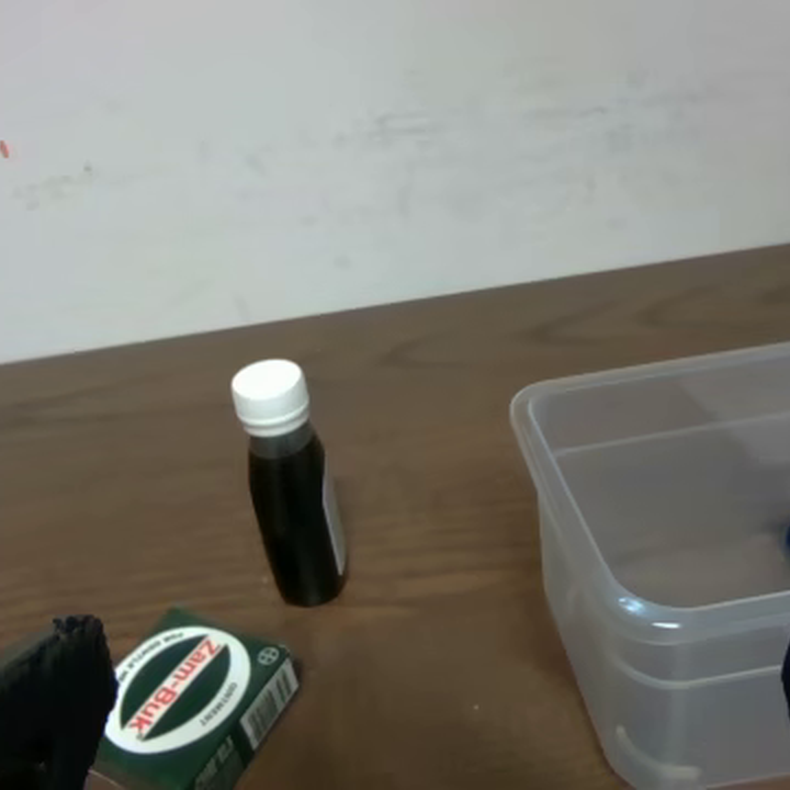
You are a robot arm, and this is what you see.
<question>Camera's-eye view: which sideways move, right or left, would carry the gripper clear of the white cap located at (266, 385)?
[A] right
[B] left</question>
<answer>[A] right</answer>
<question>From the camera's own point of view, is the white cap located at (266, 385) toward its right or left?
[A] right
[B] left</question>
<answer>[B] left</answer>
